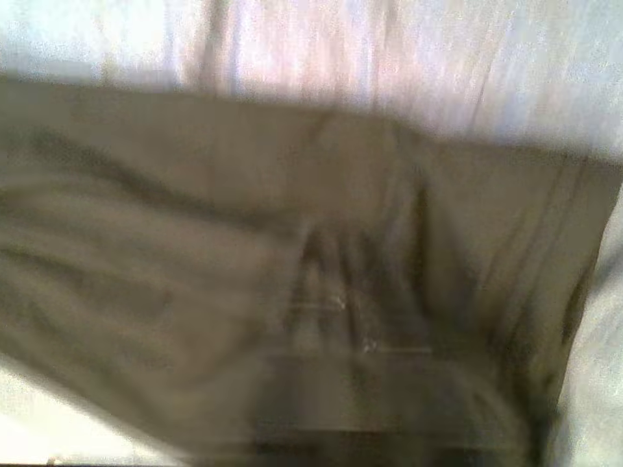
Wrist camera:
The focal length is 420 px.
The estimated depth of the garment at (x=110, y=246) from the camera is 20.7 cm.
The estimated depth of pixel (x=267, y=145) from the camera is 18.4 cm.
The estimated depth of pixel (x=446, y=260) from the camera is 16.7 cm.
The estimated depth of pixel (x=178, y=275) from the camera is 20.2 cm.
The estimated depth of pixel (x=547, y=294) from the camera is 15.7 cm.
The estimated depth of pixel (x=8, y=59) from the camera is 23.3 cm.
